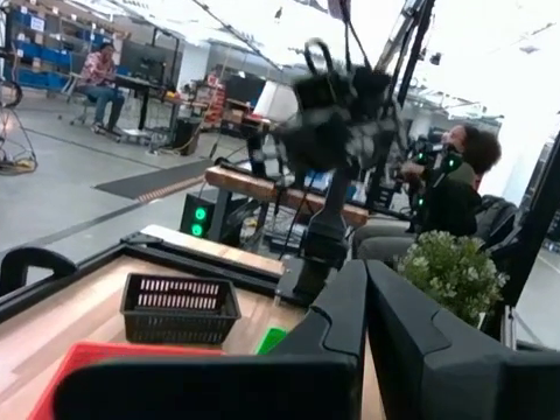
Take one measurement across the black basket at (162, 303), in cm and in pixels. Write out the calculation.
Actual size ≈ 16.4 cm
Edge pixels: (121, 307), (240, 314)
Size in the image = √((240 - 121)² + (314 - 307)²) = 119 px
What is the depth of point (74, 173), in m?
3.774
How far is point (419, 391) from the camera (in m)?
0.061
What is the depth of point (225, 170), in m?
1.890
